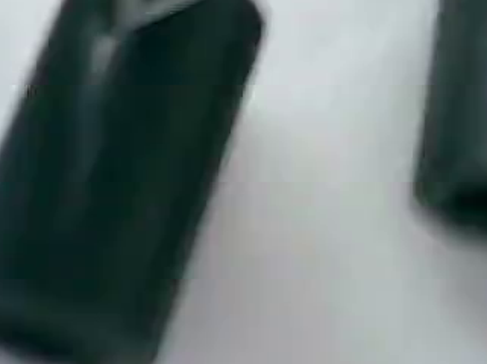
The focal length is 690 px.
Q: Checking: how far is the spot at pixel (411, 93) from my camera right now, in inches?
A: 5.7 inches.
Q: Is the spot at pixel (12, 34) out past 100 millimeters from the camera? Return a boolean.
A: True
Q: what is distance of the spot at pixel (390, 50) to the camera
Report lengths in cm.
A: Depth: 14.4 centimeters.
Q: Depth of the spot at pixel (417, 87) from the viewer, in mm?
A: About 144 millimeters.
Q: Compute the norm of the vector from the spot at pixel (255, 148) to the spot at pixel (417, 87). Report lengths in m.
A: About 0.037 meters, straight-line.
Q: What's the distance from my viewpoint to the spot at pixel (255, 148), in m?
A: It's about 0.146 meters away.
